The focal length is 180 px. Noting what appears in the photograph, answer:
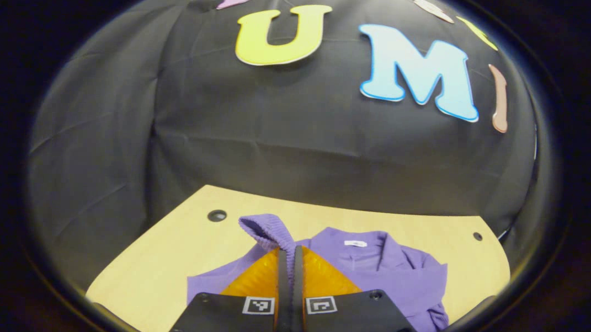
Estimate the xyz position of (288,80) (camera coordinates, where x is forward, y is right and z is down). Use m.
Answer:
(0.486, -0.020, -0.298)

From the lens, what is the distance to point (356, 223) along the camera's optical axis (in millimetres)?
478

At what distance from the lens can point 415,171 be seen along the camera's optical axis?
455 millimetres

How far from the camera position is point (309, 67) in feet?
1.50

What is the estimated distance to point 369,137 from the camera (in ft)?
1.53

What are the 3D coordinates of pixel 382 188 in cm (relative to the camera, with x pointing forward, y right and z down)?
(50.6, 27.6, 7.7)

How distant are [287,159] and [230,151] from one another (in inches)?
8.69

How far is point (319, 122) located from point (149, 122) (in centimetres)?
91.2

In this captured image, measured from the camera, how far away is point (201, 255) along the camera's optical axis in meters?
0.31

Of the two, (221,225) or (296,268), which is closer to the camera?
(296,268)

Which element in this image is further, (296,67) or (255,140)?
(255,140)

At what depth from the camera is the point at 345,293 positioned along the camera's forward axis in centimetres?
6.9

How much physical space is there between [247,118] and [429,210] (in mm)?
747

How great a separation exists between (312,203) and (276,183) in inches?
5.70

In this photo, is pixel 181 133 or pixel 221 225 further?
pixel 181 133

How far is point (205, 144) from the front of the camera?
25.08 inches

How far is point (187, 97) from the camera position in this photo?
593 millimetres

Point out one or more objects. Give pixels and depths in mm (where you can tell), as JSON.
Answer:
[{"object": "sleeve", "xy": [267, 230]}, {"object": "tabletop", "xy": [168, 268], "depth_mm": 244}, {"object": "purple garment", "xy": [400, 274]}]
